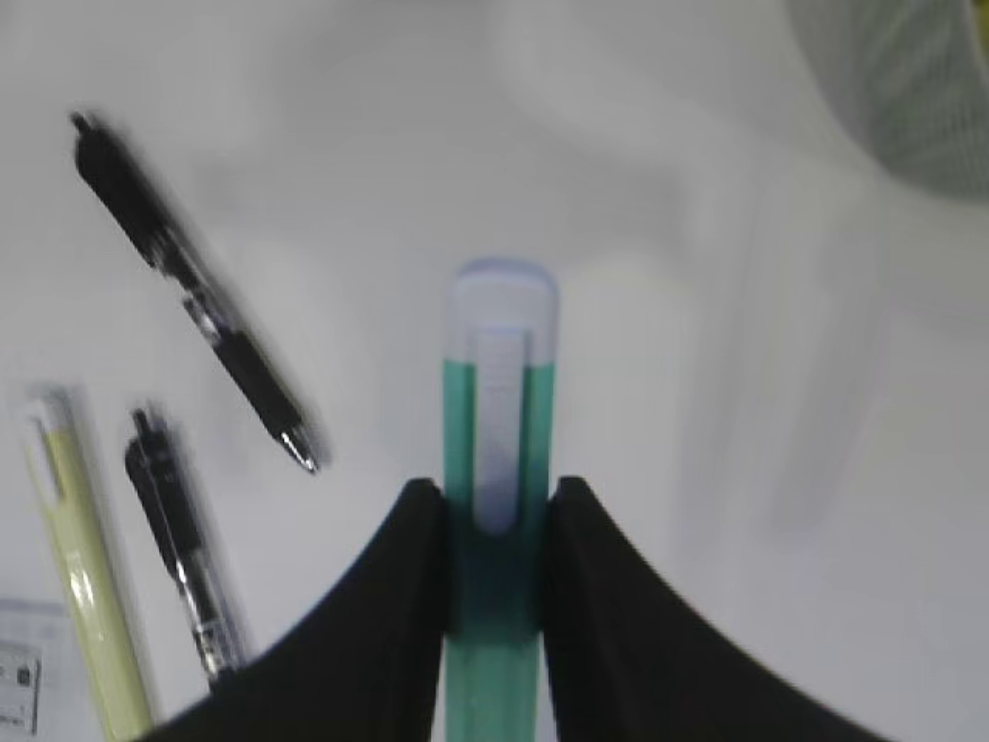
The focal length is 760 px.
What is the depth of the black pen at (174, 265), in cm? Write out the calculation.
Actual size: about 15.1 cm
Opposite edges: (73, 116), (315, 471)
Size in the image = sqrt((315 - 73)^2 + (471 - 116)^2) = 430 px
Depth = focal length * actual size / size in the image = 760 * 15.1 / 430 = 26.7 cm
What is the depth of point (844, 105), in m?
0.24
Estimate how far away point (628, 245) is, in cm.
25.4
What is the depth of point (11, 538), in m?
0.28
